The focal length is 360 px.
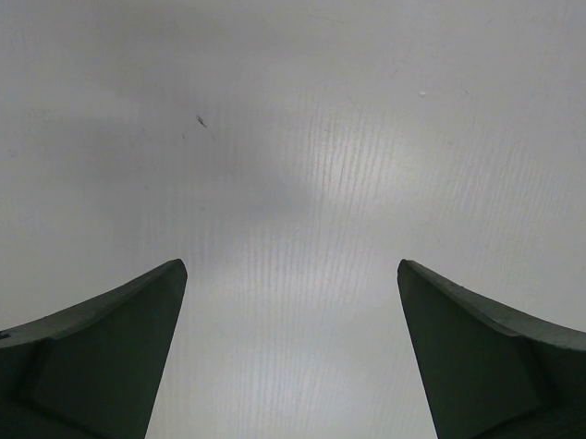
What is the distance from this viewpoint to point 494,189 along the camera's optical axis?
24.7 cm

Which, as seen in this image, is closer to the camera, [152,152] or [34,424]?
[34,424]

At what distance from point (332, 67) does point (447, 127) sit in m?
0.084

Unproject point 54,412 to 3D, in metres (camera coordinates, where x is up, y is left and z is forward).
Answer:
(-0.038, 0.047, 0.069)

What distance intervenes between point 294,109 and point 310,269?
10.3cm

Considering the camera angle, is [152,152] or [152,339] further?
[152,152]

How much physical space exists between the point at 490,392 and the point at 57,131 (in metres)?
0.229

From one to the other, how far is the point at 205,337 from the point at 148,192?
0.344ft

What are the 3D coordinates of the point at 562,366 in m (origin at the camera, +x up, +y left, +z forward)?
(-0.024, -0.044, 0.058)

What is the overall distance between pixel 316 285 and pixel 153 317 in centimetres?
14.4

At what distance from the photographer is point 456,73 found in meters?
0.223

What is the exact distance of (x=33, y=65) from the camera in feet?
0.619

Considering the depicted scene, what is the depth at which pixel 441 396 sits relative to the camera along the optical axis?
106mm

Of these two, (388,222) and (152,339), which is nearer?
(152,339)

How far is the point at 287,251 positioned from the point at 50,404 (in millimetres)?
175

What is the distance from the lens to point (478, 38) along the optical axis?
21.9 centimetres

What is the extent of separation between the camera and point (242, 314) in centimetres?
24.3

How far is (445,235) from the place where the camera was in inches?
9.84

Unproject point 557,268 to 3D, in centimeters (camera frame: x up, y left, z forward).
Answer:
(-3.7, -20.1, 27.1)

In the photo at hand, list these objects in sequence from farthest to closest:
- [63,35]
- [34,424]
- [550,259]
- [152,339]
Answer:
[550,259] > [63,35] > [152,339] > [34,424]

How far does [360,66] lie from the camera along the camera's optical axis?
213 mm

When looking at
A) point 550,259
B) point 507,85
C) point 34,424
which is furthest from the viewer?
point 550,259

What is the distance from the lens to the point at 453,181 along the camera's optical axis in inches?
9.48
